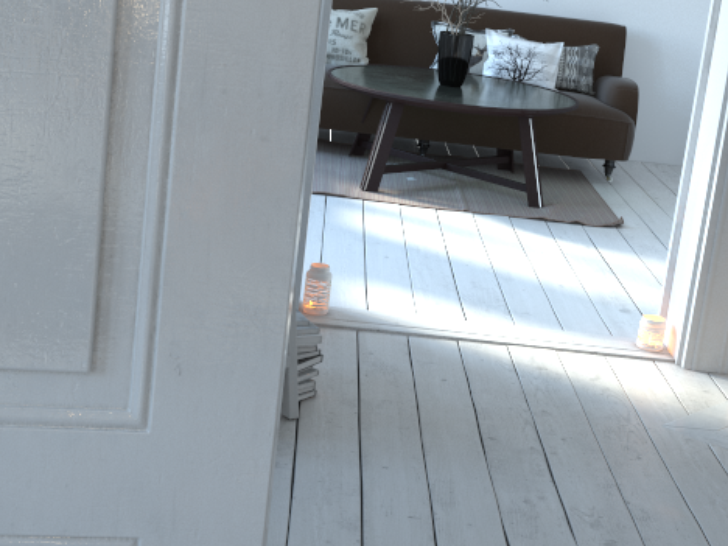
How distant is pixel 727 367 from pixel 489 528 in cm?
164

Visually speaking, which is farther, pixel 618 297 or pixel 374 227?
pixel 374 227

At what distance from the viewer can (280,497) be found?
10.8ft

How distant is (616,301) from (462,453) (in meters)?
1.83

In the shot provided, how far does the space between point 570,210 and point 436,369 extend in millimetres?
2712

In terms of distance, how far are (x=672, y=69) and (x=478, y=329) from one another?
4184 mm

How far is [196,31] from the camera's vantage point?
1.24 metres

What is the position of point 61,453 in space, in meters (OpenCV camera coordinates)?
(-0.29, 0.17, 1.33)

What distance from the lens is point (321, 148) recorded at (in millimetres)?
7621

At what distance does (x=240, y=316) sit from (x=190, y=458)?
0.15m

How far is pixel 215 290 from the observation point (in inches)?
51.7

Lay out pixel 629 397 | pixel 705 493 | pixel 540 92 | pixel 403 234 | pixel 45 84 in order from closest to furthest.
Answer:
pixel 45 84, pixel 705 493, pixel 629 397, pixel 403 234, pixel 540 92

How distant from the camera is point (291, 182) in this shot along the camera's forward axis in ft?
4.25

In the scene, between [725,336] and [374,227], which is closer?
[725,336]

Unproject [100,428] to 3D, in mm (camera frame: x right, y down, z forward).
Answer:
(-253, 149, 1338)

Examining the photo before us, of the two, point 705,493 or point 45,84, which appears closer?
point 45,84

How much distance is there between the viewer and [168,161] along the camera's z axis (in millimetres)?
1275

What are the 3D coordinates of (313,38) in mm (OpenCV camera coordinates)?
(-46, -216, 1261)

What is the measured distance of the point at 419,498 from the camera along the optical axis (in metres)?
3.38

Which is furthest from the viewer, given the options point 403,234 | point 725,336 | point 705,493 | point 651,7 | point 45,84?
point 651,7

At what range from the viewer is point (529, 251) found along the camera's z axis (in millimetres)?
5940

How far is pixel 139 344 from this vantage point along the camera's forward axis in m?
1.32
